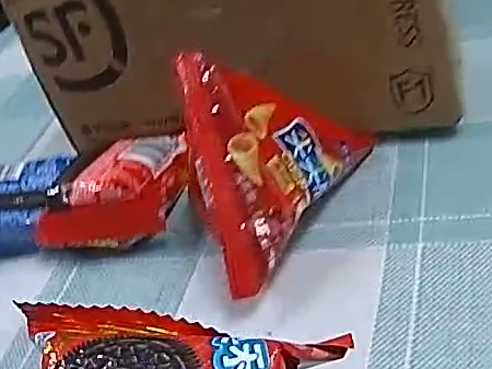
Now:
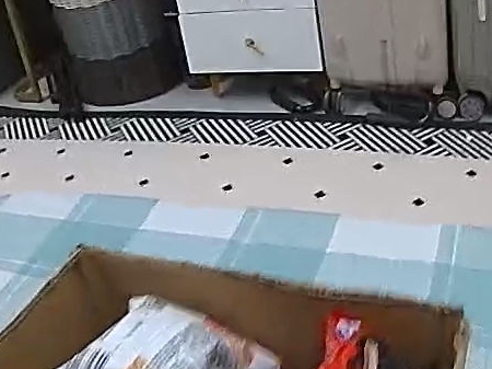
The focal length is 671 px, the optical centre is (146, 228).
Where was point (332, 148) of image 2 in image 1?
hidden
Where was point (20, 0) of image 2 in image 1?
out of view
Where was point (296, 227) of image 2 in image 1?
out of view
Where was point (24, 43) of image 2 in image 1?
out of view
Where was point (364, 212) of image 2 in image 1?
hidden
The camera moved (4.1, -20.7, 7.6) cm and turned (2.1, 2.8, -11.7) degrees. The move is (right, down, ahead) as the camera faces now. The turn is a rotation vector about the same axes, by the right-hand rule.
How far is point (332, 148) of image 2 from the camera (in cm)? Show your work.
Match in image 1: hidden, so can't triangulate
Depth by eye ~ 143.7 cm
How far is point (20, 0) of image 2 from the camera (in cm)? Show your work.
Match in image 1: out of view, so can't triangulate
Depth by eye ~ 195.6 cm
